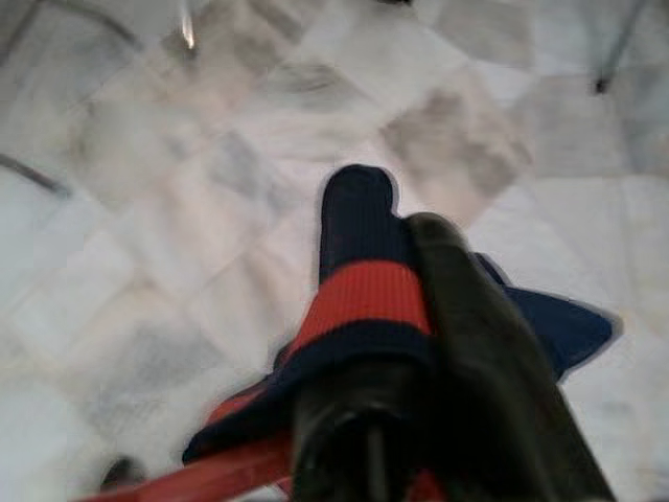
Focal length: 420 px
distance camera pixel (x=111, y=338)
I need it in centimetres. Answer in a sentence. The camera is separated from pixel (x=111, y=338) by 77.4 centimetres.
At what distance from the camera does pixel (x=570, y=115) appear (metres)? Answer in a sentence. Pixel (x=570, y=115) has a depth from the camera of 0.972 metres.
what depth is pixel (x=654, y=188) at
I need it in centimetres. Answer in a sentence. The range from the camera to pixel (x=654, y=188) is 91.3 centimetres.
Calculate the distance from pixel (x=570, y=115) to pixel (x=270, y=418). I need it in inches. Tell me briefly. Straight-line distance, pixel (x=570, y=115) to pixel (x=270, y=418): 43.4 inches.
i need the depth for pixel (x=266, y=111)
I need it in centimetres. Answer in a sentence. Pixel (x=266, y=111) has a depth from the camera of 95.6 centimetres.
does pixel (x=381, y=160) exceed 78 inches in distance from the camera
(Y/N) N.
